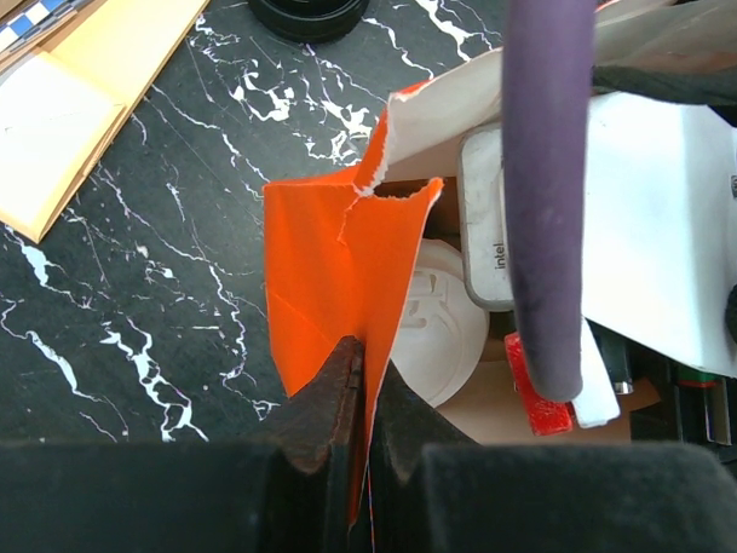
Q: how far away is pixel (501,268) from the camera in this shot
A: About 11.0 cm.
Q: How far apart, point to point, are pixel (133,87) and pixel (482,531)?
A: 38.3 cm or so.
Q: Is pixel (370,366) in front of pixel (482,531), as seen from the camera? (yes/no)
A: No.
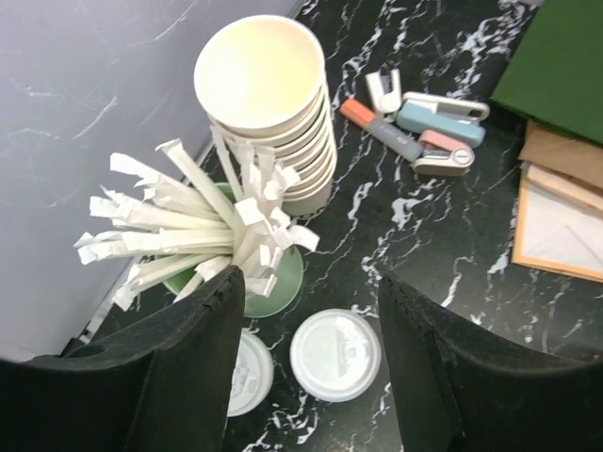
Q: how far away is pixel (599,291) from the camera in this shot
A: About 42.9 cm.
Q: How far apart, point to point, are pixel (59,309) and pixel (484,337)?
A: 51.9 cm or so.
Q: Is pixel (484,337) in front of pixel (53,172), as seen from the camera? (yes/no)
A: Yes.
